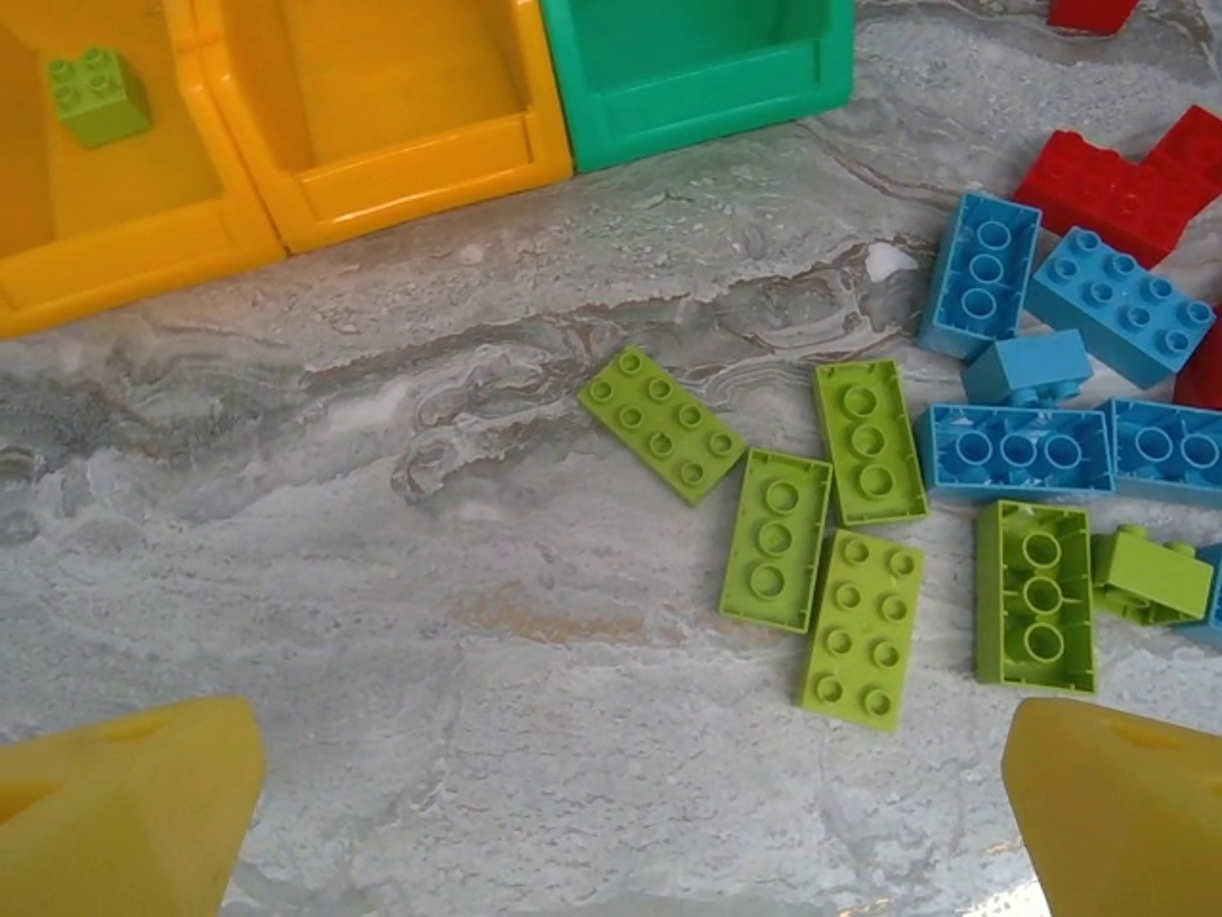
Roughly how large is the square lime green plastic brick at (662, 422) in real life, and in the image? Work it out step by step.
Actual size ≈ 6.3 cm
Opposite edges: (604, 369), (721, 476)
Apparent size = √((721 − 604)² + (476 − 369)²) = 159 px
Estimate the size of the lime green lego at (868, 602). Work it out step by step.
Actual size ≈ 6.3 cm
Opposite edges: (845, 718), (882, 539)
Apparent size = √((882 − 845)² + (718 − 539)²) = 183 px
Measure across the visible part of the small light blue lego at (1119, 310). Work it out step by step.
Actual size ≈ 6.2 cm
Opposite edges: (1046, 261), (1189, 357)
Apparent size = √((1189 − 1046)² + (357 − 261)²) = 172 px
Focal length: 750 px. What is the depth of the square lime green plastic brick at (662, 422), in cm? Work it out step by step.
Distance = focal length × actual size ÷ apparent size = 750 × 6.3 ÷ 159 = 29.7 cm
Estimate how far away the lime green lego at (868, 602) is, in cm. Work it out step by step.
Distance = focal length × actual size ÷ apparent size = 750 × 6.3 ÷ 183 = 25.8 cm
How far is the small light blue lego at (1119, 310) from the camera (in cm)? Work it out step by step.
Distance = focal length × actual size ÷ apparent size = 750 × 6.2 ÷ 172 = 27.0 cm
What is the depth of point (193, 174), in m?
0.341
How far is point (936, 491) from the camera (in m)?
0.272
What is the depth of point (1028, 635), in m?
0.252
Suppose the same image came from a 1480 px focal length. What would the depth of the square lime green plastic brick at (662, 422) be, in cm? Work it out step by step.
Distance = focal length × actual size ÷ apparent size = 1480 × 6.3 ÷ 159 = 58.6 cm
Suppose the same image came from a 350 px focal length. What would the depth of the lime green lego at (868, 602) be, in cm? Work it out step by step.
Distance = focal length × actual size ÷ apparent size = 350 × 6.3 ÷ 183 = 12.0 cm
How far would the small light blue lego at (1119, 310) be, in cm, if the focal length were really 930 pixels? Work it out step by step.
Distance = focal length × actual size ÷ apparent size = 930 × 6.2 ÷ 172 = 33.5 cm
